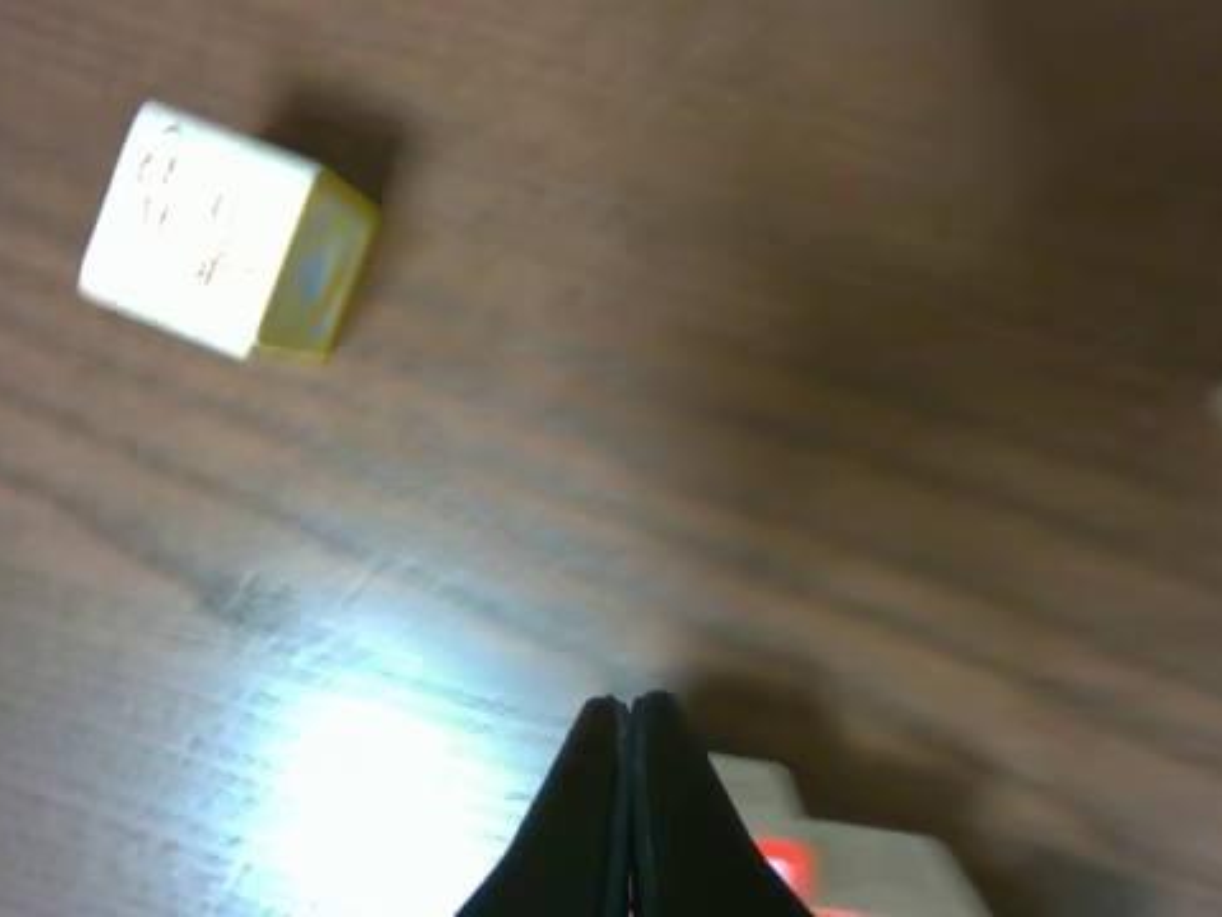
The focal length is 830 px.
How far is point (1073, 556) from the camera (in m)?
0.152
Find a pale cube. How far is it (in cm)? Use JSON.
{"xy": [227, 230], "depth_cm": 12.7}
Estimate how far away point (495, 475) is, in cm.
15.7
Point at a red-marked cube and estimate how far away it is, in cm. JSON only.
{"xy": [846, 864], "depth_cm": 14.1}
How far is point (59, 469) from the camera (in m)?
0.161
